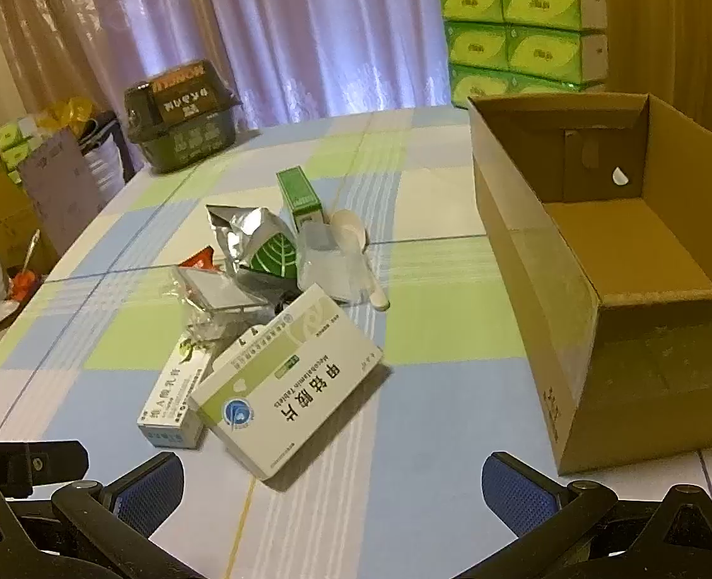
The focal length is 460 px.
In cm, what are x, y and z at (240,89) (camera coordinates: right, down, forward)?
(-40.4, -73.3, 157.9)

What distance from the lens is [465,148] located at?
643mm

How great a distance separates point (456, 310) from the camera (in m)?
0.381

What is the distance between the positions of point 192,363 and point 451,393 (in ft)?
0.628

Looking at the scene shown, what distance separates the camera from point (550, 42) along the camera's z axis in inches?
22.63

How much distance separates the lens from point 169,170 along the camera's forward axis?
779 millimetres

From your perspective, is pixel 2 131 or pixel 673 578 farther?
pixel 2 131

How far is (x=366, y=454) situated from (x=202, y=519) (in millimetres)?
112

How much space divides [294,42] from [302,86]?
172mm

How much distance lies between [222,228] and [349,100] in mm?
1307

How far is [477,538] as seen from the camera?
0.228m

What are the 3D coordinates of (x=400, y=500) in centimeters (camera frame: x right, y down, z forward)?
(2.7, 12.1, 25.5)

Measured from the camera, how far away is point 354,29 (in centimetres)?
146.7

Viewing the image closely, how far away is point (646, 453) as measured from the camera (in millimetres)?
231

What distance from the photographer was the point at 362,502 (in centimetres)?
25.7

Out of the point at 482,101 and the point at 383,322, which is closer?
the point at 383,322

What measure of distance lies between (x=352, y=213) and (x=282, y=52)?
1.301m

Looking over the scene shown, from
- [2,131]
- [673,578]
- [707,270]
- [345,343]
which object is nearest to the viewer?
[673,578]

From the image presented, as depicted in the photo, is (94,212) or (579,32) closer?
(579,32)

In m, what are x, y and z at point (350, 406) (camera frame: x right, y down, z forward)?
(-0.003, 0.080, 0.318)

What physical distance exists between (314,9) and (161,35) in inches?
21.52

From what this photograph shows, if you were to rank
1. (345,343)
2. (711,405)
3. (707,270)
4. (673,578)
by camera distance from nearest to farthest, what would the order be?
(673,578)
(711,405)
(345,343)
(707,270)

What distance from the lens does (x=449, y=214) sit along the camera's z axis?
0.504 metres
